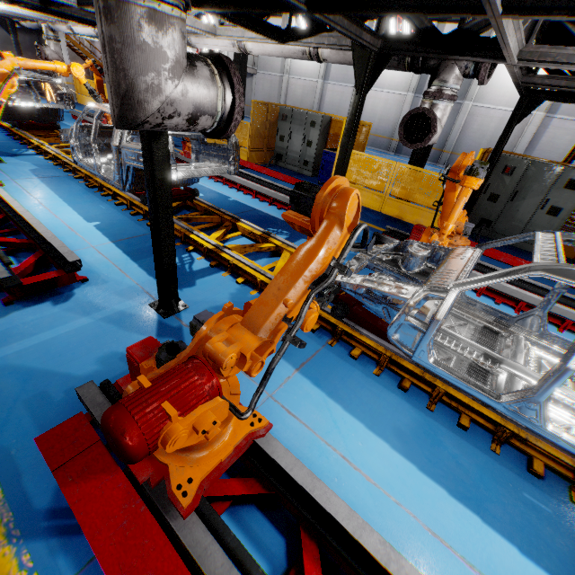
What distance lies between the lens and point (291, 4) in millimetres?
3084

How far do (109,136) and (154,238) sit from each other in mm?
5834

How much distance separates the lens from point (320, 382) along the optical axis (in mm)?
3221

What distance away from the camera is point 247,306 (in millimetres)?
1990

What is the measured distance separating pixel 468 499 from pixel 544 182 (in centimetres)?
853

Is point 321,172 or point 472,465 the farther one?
point 321,172

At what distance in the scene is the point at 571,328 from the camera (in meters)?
4.88

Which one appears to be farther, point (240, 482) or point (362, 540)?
point (240, 482)

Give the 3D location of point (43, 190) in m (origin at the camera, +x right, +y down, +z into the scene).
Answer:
(-5.40, -2.14, 6.36)

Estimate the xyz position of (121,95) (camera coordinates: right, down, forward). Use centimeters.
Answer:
(-101, -116, 175)

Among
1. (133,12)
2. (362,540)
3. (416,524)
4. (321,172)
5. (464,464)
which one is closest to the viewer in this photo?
(133,12)

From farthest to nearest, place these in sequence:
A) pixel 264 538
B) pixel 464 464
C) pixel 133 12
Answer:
pixel 464 464 → pixel 264 538 → pixel 133 12

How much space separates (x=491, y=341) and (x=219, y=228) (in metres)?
4.90

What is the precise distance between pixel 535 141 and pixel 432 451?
23328mm

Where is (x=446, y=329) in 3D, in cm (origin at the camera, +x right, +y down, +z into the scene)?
(202, 53, 363)

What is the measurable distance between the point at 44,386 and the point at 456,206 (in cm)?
565

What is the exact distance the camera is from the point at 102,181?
684cm

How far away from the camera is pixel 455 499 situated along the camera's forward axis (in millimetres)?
2426

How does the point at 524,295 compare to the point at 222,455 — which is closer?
the point at 222,455

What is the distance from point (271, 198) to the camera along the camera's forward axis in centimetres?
787

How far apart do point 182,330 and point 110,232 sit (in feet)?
10.0

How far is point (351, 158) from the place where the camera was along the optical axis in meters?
9.12

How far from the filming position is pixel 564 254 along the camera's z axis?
8266 mm
